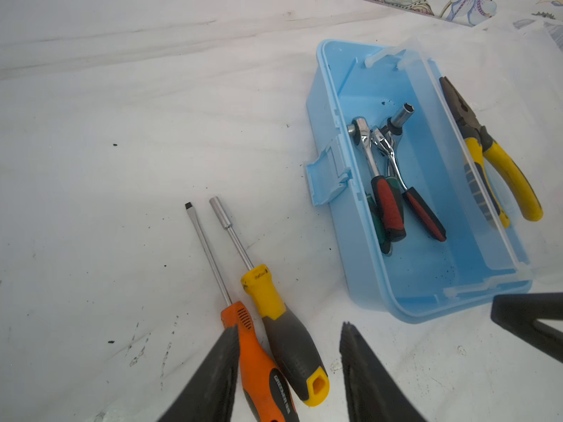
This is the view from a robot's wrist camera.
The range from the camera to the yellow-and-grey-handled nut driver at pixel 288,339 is 18.7 cm.
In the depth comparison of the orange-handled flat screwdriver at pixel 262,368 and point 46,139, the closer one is the orange-handled flat screwdriver at pixel 262,368.
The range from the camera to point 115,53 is 27.7 cm.
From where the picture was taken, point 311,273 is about 23.6 cm away.
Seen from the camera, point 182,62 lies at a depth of 29.2 cm.
